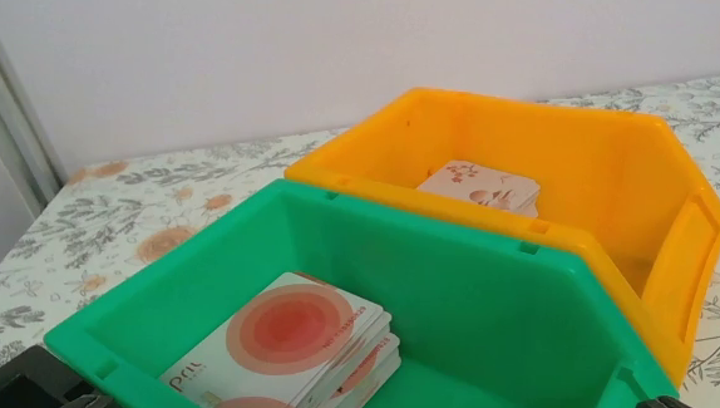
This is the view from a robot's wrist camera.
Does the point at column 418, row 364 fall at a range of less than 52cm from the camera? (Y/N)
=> Y
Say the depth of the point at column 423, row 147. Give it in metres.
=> ~0.329m
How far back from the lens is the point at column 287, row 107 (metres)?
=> ~0.486m
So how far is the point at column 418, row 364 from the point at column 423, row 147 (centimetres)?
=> ~13.7cm
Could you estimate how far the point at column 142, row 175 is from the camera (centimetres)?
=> ~46.8cm
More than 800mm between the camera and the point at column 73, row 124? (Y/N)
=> N
